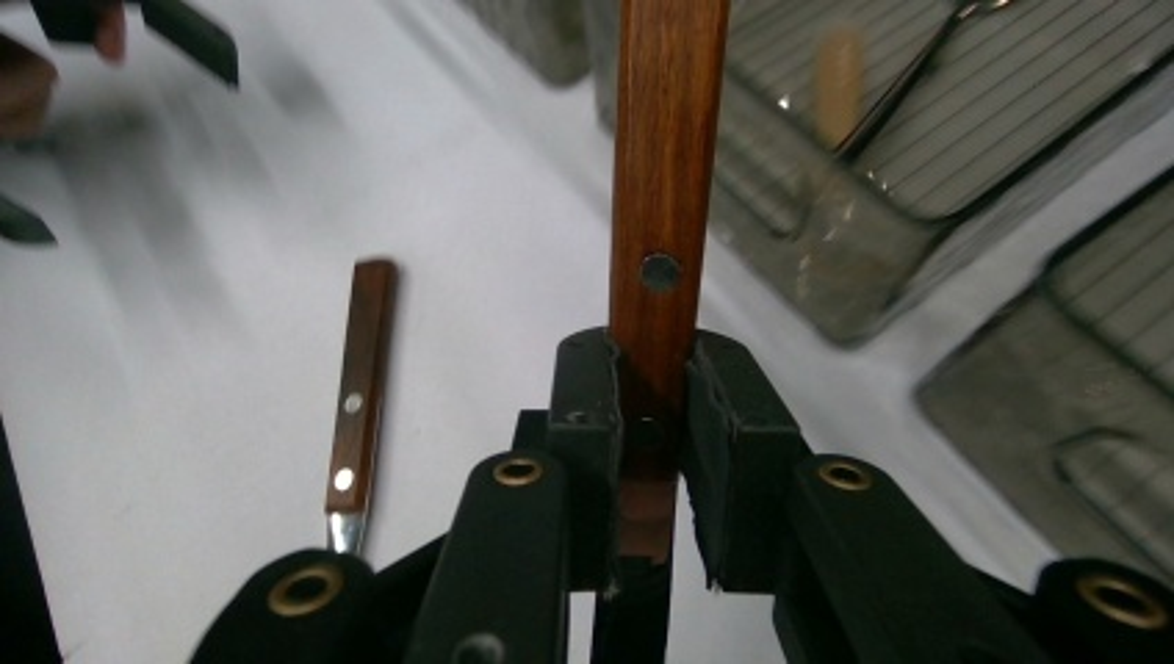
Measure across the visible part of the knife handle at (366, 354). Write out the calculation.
True size: about 9.5 cm
Edges: (346, 513), (378, 261)
Apparent size = sqrt((378 - 346)^2 + (513 - 261)^2) = 254 px
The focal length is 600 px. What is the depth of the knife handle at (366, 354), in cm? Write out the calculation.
Depth = focal length * true size / apparent size = 600 * 9.5 / 254 = 22.4 cm
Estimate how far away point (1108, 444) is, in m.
0.137
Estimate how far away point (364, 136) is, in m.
0.280
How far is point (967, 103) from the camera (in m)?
0.248
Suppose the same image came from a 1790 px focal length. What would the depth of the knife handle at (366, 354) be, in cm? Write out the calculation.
Depth = focal length * true size / apparent size = 1790 * 9.5 / 254 = 66.9 cm
